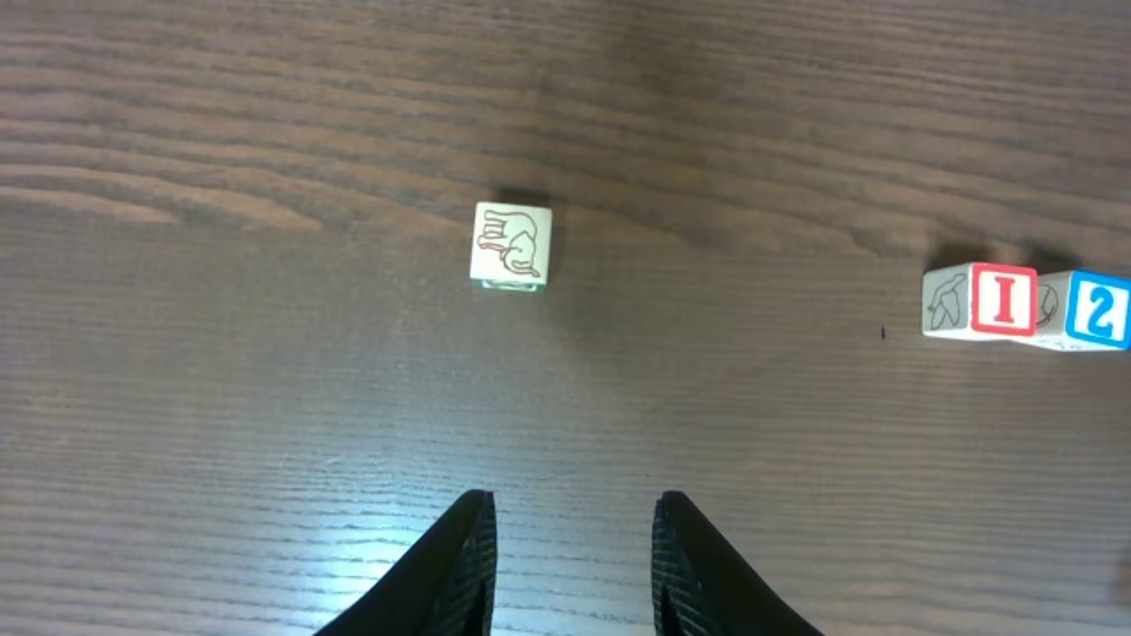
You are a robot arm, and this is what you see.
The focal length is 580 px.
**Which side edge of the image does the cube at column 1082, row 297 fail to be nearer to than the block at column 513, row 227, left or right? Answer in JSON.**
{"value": "left"}

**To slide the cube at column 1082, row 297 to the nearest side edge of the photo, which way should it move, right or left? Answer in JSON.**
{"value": "right"}

